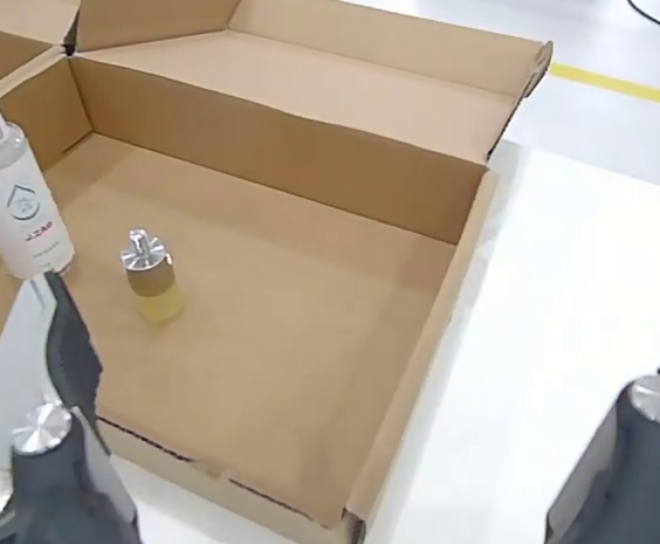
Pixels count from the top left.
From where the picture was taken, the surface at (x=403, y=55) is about fifty-three centimetres away.
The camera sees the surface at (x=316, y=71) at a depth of forty-six centimetres.
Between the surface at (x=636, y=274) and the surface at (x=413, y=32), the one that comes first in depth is the surface at (x=636, y=274).
